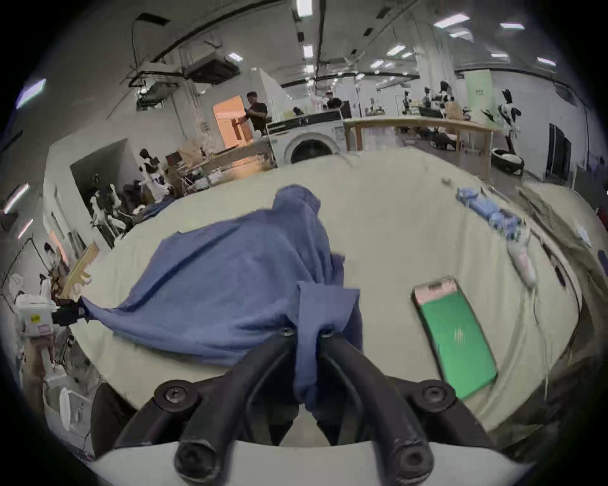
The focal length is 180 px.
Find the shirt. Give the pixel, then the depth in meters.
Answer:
(230, 279), 0.313 meters

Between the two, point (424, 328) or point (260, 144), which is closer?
point (424, 328)

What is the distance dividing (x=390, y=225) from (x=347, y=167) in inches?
17.32

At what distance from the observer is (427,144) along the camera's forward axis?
3.242 m

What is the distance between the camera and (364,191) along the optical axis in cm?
49.0

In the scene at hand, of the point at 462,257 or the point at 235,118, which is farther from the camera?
the point at 235,118

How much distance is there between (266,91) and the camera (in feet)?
14.622

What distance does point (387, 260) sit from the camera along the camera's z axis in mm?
279

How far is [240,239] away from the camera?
40.7 cm

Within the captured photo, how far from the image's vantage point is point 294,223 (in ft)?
1.224

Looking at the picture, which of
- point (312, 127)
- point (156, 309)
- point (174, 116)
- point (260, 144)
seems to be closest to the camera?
point (156, 309)

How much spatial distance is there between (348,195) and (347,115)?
7.827m

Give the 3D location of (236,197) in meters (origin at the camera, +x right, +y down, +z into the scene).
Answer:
(-0.284, -0.191, 0.711)

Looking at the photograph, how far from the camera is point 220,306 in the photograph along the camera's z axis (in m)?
0.267

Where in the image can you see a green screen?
(456, 335)

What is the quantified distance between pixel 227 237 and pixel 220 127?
681.3 centimetres

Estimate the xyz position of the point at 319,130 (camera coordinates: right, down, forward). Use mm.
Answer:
(114, -852, 1193)

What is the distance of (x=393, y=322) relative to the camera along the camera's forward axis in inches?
7.72

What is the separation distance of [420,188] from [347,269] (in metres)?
0.380
